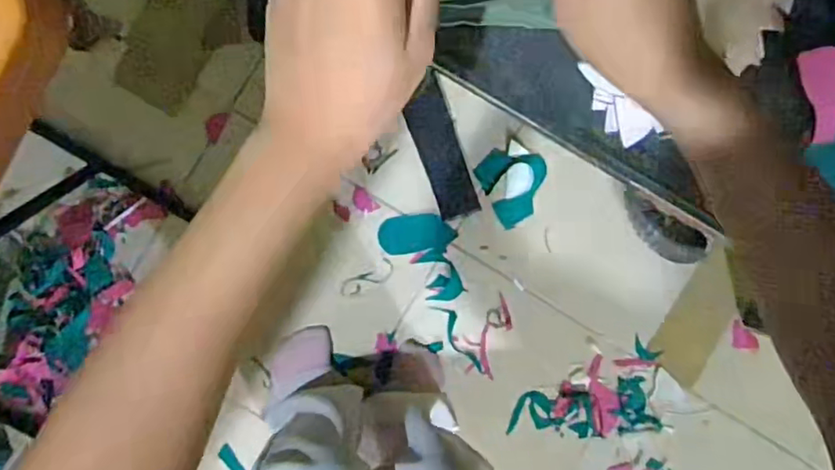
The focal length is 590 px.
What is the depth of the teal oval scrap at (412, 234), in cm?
97.5
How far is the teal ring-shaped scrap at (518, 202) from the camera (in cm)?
97.8
